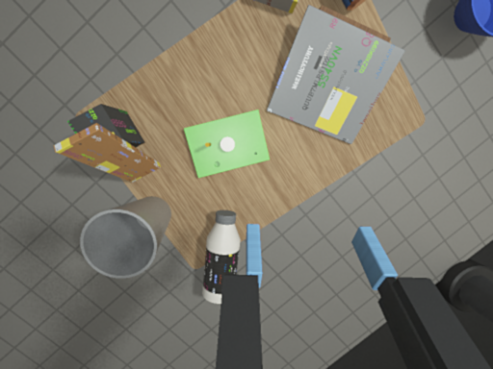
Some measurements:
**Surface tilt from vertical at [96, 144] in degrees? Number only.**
27

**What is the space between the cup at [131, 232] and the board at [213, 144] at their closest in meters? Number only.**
0.063

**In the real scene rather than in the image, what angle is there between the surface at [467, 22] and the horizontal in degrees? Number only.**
61

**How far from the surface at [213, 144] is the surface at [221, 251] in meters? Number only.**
0.152

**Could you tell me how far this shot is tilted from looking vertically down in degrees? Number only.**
11

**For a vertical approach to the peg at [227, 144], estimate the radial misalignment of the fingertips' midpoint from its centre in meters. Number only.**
0.067

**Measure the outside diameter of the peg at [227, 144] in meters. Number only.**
0.020

